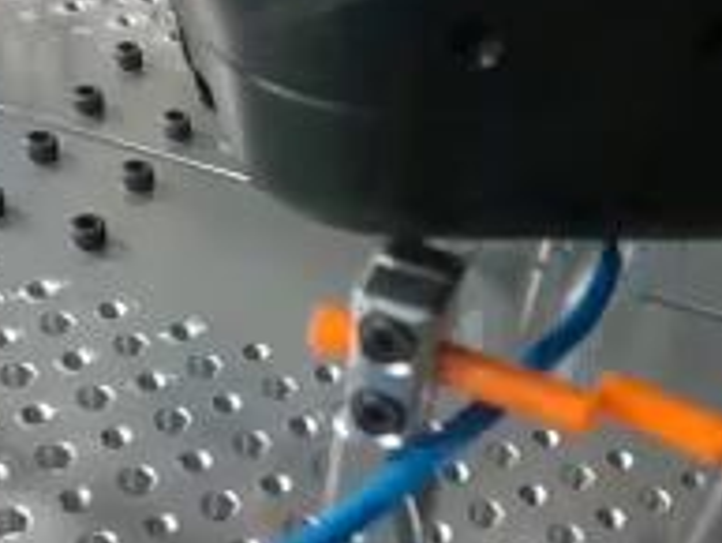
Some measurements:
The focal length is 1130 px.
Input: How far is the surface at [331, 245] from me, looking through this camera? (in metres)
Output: 0.341 m or so.
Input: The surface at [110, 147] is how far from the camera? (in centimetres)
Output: I'd say 36.4 cm.
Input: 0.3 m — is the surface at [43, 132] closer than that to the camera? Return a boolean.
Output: False
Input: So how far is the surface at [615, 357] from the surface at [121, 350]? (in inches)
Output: Roughly 5.3 in.
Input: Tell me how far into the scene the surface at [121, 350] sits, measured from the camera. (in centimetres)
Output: Close to 30.3 cm.
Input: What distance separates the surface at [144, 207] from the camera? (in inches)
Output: Around 13.5 in.
